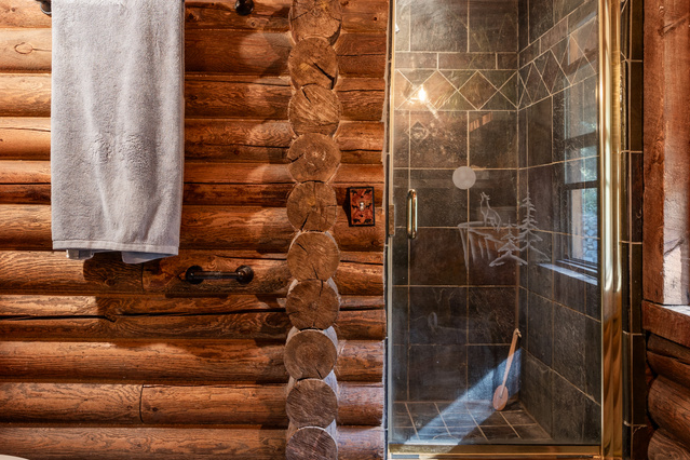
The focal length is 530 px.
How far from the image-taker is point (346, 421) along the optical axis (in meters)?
2.05

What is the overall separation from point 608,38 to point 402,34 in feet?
2.73

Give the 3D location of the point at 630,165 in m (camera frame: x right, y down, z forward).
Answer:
(1.13, -0.26, 2.12)

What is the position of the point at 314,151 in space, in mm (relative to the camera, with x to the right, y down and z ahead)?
(-98, -253, 1668)

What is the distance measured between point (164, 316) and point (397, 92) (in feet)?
4.32

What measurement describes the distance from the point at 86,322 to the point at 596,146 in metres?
2.14

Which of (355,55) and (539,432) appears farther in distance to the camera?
(539,432)

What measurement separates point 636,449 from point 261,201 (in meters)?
1.74

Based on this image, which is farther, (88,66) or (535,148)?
(535,148)

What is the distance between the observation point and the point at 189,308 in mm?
2017

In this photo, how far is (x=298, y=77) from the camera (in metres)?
1.67

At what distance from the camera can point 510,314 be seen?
2.41m

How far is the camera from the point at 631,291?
2.15m

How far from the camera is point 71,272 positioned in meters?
1.98

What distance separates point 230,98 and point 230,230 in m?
0.50

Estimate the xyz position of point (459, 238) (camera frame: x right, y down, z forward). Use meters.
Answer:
(0.50, 0.03, 2.35)

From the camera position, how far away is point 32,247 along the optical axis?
198 centimetres

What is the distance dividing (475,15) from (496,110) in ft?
1.41

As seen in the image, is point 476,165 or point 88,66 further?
point 476,165

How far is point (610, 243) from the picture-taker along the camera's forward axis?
2.19m

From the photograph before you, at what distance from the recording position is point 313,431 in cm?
171
